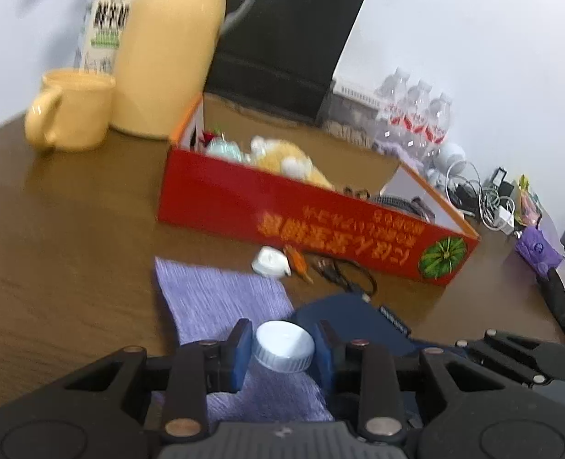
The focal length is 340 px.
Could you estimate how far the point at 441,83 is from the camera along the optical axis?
0.675 meters

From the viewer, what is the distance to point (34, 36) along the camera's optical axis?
1.676 ft

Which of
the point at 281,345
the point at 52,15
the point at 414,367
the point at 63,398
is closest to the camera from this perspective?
the point at 63,398

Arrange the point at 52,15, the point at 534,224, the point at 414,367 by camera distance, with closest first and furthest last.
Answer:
the point at 414,367, the point at 52,15, the point at 534,224

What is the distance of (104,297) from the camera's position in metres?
0.190

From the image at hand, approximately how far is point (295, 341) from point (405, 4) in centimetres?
72.8

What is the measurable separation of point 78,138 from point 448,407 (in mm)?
404

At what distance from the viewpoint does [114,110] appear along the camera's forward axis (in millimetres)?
403

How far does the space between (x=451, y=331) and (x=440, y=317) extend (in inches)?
0.76

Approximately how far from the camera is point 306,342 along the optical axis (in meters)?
0.140

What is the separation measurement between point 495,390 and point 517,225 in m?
0.911

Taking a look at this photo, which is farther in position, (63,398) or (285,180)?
(285,180)

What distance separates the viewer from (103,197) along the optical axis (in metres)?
0.279

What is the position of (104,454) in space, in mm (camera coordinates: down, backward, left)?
(39, -45, 32)

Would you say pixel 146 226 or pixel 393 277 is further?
pixel 393 277

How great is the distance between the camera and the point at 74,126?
0.317 metres

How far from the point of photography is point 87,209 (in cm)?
25.6

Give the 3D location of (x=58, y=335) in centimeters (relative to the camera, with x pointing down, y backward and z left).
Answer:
(5.7, -15.3, 12.4)

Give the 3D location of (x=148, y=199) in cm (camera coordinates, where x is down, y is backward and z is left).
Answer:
(-2.9, -30.3, 12.5)

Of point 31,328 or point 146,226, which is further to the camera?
point 146,226

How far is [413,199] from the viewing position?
46.4cm

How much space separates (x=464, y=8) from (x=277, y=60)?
475mm

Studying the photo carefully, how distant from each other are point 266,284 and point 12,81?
2.586 ft
